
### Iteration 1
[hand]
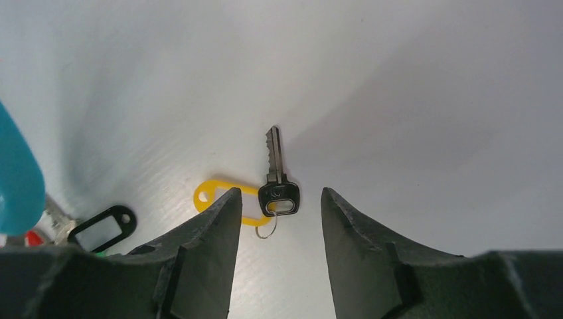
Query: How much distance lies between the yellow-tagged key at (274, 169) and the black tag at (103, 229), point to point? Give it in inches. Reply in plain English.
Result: About 4.7 inches.
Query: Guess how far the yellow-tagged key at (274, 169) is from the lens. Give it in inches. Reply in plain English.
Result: About 6.7 inches.

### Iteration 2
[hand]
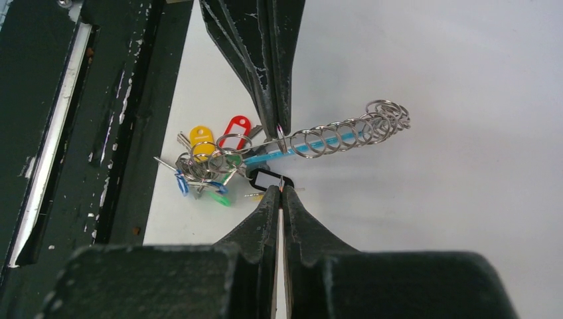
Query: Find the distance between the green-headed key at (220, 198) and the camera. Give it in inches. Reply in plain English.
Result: Around 11.1 inches.
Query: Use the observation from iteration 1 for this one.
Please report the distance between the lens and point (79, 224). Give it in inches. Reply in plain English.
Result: Roughly 7.3 inches from the viewpoint.

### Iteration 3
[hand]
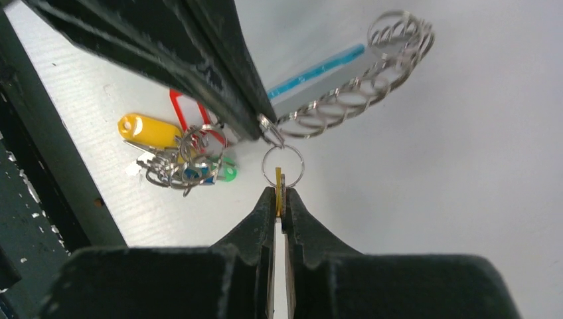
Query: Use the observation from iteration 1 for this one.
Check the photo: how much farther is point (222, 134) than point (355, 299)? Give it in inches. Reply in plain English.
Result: The gap is 3.6 inches.
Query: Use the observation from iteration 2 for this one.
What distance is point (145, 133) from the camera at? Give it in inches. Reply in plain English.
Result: I'd estimate 11.5 inches.
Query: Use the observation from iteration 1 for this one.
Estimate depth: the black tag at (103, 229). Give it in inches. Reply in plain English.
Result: Close to 7.3 inches.
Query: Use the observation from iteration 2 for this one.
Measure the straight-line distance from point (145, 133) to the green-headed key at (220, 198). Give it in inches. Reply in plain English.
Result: That's roughly 4.1 inches.
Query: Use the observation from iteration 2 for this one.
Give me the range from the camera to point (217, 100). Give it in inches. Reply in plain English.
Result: 11.9 inches or so.
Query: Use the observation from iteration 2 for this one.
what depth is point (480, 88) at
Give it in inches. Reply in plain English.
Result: Its depth is about 15.3 inches.
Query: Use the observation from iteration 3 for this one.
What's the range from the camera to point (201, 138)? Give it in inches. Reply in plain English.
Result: Somewhere near 9.5 inches.
